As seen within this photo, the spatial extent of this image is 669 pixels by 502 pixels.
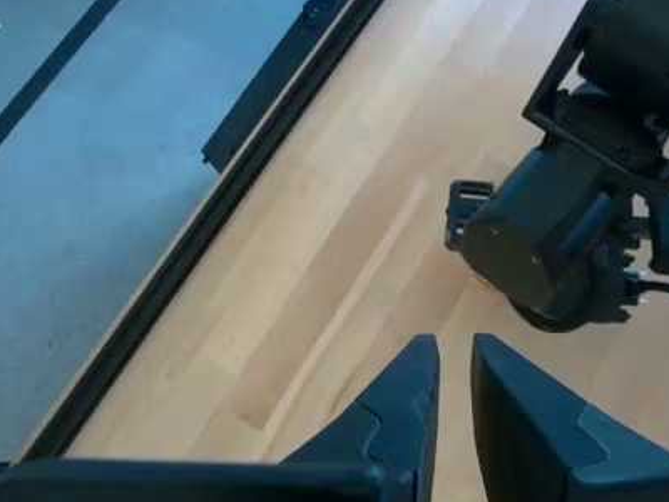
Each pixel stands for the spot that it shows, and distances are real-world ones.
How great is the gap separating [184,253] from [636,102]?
0.42 m

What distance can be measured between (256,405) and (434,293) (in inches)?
7.53

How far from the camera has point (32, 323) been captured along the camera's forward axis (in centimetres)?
147.1

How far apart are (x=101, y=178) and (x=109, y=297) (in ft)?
1.14

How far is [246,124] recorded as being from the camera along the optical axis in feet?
3.21

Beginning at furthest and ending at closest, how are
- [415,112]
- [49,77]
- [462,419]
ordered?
[49,77] > [415,112] > [462,419]

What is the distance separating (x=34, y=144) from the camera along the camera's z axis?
1.66 metres

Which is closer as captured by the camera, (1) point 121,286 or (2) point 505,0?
(2) point 505,0

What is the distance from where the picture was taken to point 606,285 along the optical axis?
314 millimetres

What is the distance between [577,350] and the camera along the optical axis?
462 millimetres

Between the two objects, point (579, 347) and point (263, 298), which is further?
point (263, 298)

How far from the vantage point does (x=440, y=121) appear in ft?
1.84

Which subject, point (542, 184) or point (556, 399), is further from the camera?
point (542, 184)

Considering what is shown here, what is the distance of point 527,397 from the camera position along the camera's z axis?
7.3 centimetres

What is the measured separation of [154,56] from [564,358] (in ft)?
5.18

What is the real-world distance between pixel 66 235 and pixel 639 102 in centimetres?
155.1

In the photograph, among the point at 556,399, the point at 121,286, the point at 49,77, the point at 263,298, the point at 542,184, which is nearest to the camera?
the point at 556,399

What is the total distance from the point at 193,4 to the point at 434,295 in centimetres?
155.6

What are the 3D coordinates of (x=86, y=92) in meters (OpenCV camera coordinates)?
(-0.716, -0.461, 1.686)

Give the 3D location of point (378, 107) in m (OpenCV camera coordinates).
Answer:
(0.049, -0.151, 0.577)

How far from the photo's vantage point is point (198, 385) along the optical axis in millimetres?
513

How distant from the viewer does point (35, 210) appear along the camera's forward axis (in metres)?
1.58

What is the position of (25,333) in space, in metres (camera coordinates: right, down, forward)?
(-0.774, 0.212, 1.465)
